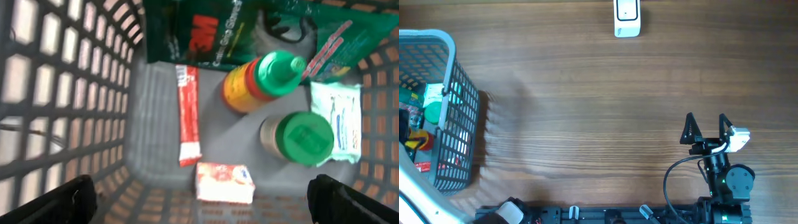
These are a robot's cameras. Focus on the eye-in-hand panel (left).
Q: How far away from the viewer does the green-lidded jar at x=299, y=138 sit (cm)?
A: 27 cm
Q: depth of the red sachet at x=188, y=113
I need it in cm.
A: 33 cm
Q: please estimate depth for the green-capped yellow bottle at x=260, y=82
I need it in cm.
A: 20 cm
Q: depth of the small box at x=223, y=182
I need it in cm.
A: 29 cm
